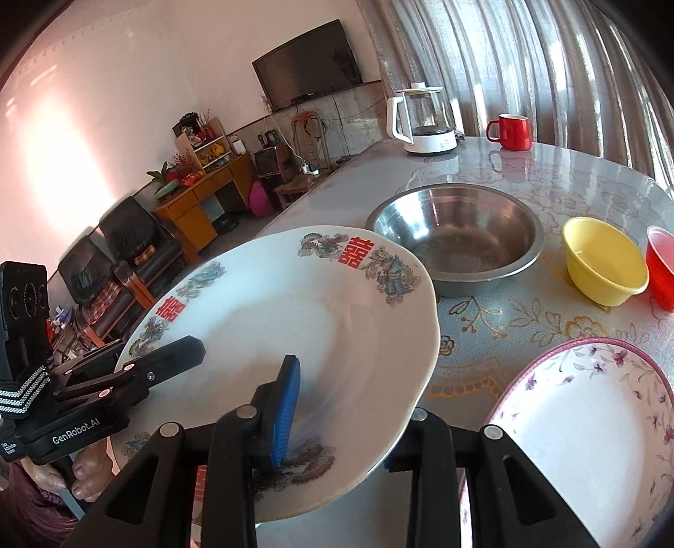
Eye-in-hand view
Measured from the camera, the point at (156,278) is 2149 millimeters away.
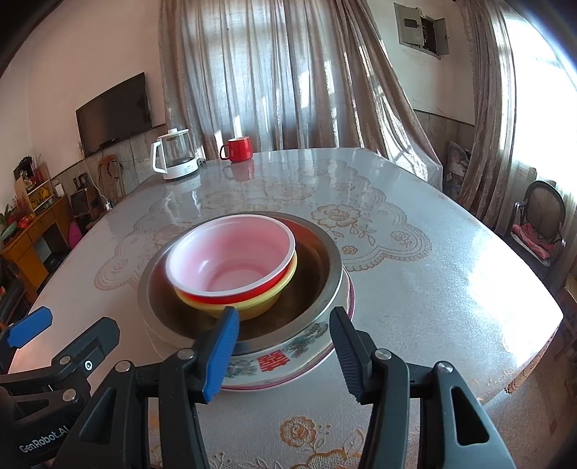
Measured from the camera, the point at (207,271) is 219 millimeters away.
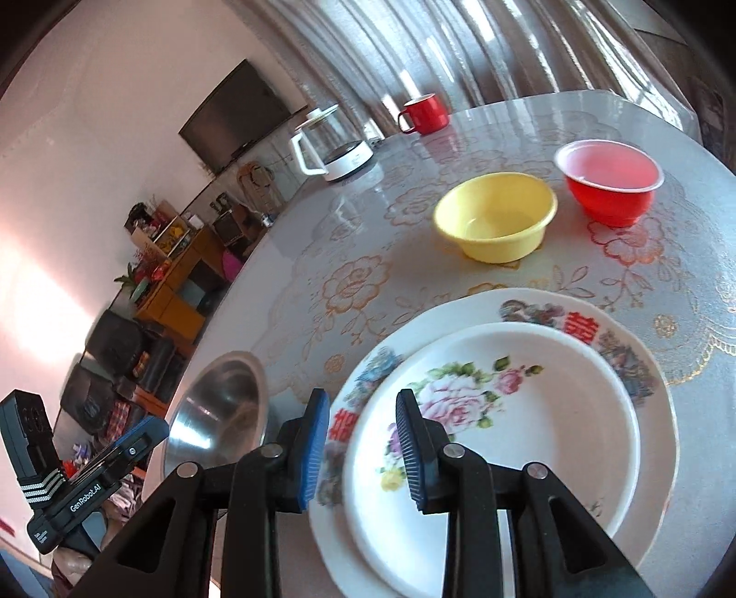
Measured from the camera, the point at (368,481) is 140 millimeters away.
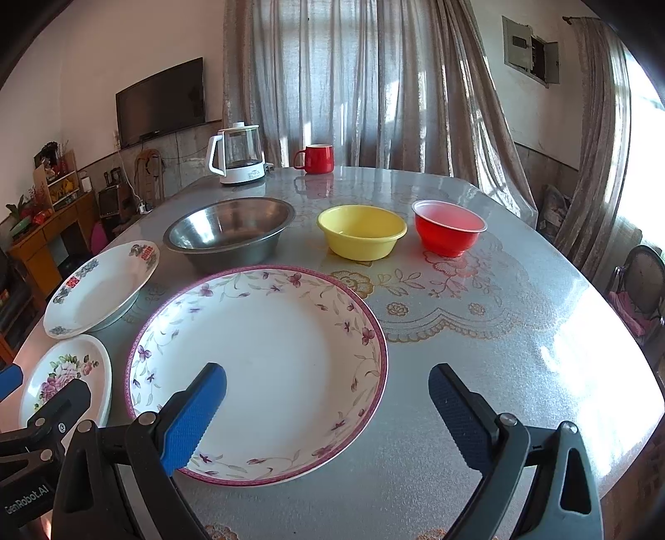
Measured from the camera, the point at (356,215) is 363 millimeters away.
